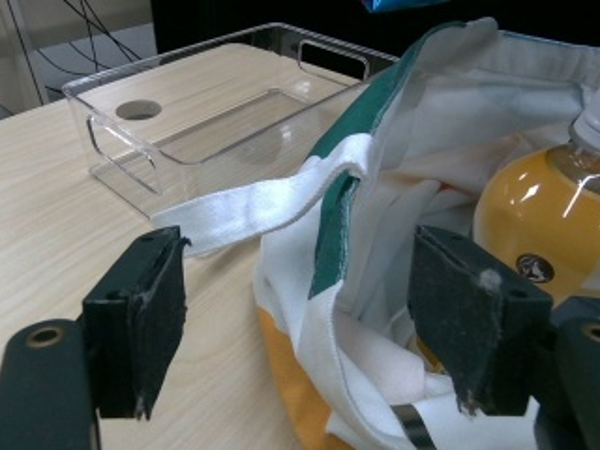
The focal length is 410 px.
Question: Which of these two is further from the camera: the bottle at column 589, row 201, the point at column 563, row 85?
Answer: The point at column 563, row 85.

Question: I'd like to know the distance between the bottle at column 589, row 201 and the point at column 563, row 85.
Answer: ~22.2 centimetres.

Question: Figure out whether the point at column 59, row 21 or the point at column 98, row 351 is nearer the camera.
Answer: The point at column 98, row 351.

Question: Give me the direct distance from the point at column 203, row 272 to the point at column 98, row 351.
Answer: ~21.0 centimetres.

